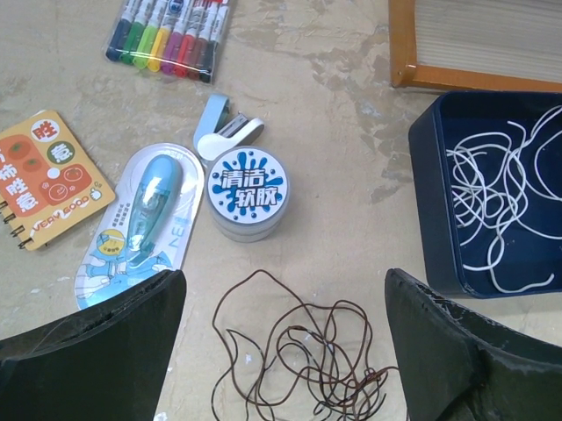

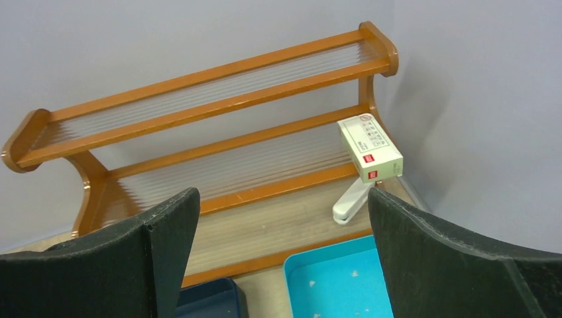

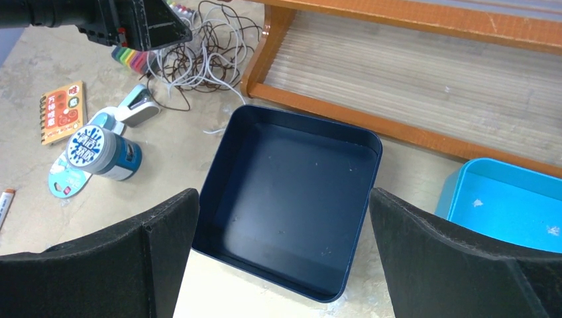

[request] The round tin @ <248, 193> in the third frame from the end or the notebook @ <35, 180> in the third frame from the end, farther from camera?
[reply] notebook
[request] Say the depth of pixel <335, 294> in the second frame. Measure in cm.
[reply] 45.7
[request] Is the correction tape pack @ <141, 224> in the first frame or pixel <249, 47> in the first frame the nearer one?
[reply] correction tape pack @ <141, 224> in the first frame
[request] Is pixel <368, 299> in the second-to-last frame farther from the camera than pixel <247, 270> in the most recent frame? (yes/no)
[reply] Yes
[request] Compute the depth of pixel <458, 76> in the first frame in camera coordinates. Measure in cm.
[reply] 37.3
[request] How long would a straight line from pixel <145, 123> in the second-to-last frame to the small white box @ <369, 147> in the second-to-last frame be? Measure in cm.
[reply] 29.2
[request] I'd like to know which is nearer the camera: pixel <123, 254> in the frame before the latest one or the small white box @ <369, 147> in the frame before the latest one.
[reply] pixel <123, 254> in the frame before the latest one
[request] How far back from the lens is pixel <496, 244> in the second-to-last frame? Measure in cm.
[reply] 7.7
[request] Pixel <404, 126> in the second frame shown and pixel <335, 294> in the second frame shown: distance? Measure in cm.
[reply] 33.9
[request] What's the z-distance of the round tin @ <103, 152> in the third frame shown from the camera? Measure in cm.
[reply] 37.1
